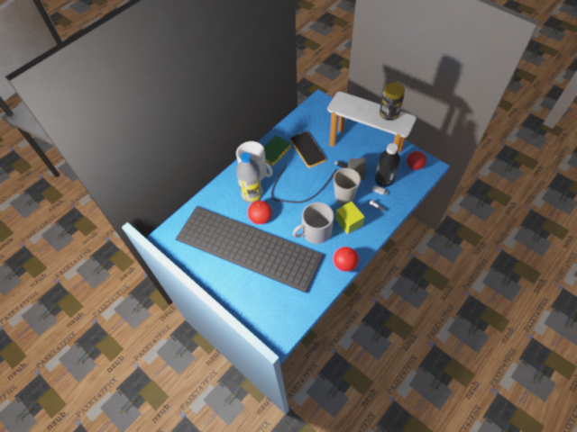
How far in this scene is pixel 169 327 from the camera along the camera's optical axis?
2.01 m

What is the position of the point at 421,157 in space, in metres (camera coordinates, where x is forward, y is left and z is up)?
(1.484, -0.427, 0.190)

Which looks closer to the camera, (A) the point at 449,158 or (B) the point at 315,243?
(B) the point at 315,243

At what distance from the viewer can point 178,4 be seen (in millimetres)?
1165

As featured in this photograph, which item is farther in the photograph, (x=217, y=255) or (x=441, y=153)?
(x=441, y=153)

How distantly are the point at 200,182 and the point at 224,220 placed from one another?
321 millimetres

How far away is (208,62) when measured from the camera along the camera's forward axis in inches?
53.89

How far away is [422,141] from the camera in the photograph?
1862mm

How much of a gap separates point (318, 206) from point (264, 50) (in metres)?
0.58

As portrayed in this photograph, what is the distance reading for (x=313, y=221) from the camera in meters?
1.43

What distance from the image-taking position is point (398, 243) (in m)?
2.19

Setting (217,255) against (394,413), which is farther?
(394,413)

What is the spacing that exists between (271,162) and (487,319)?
1.19m

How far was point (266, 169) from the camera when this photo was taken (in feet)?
5.03

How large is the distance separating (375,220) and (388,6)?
722 millimetres

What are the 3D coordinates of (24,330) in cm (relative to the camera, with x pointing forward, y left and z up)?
(202.4, 115.6, -50.4)

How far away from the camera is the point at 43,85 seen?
3.311 feet
